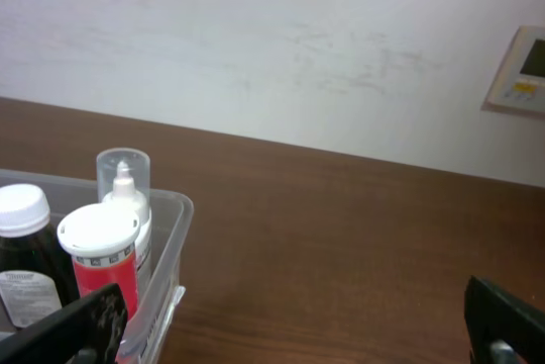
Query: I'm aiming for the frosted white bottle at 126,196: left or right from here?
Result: With the gripper as reference, the frosted white bottle at 126,196 sits to the left.
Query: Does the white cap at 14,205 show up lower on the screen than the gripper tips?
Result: No.
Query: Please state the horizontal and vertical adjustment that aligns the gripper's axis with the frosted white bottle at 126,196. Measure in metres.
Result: The in-plane displacement from the gripper axis to the frosted white bottle at 126,196 amounts to 0.097 metres to the left and 0.022 metres down.
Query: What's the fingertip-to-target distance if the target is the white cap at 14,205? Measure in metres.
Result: The gap from the gripper tips to the white cap at 14,205 is around 0.183 metres.
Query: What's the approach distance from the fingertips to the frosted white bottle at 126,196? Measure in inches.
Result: Only counting the approach direction, the frosted white bottle at 126,196 is forward of the fingertip plane by 4.2 inches.
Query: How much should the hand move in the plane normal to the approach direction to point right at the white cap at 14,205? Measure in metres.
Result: The alignment correction needed for the white cap at 14,205 in the gripper frame is 0.157 metres to the left and 0.021 metres down.
